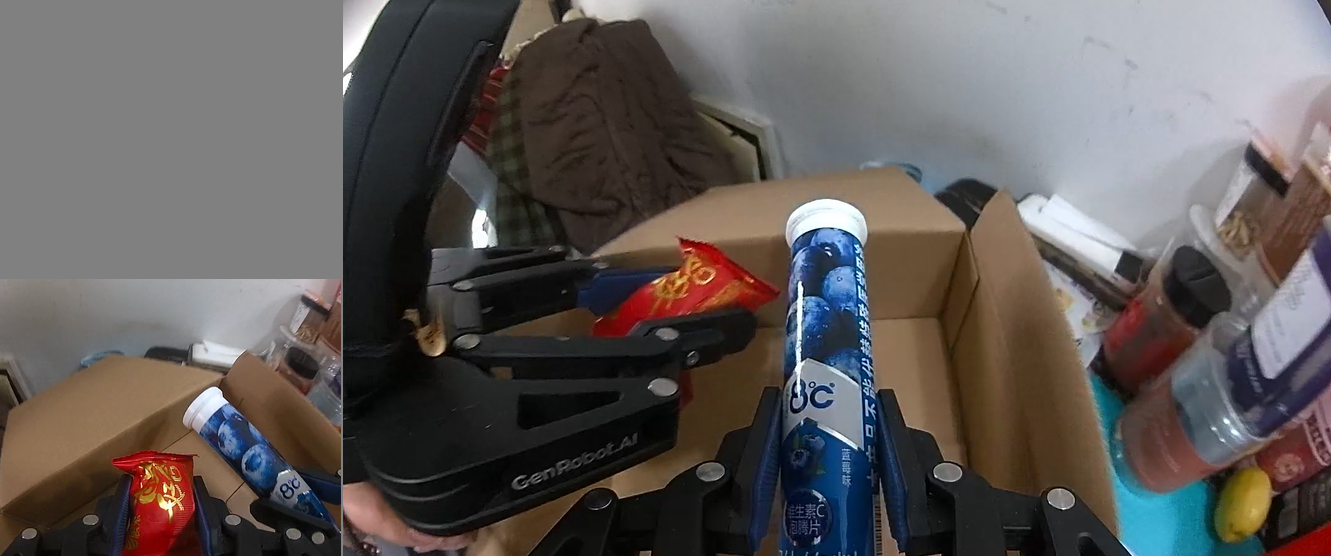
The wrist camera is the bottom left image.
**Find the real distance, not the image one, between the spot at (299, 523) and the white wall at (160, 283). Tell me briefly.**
Estimated: 385 mm.

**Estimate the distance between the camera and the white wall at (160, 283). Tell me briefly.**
Maybe 316 mm.

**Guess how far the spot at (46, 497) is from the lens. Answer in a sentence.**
Its depth is about 128 mm.

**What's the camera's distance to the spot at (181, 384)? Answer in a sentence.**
It's 198 mm away.

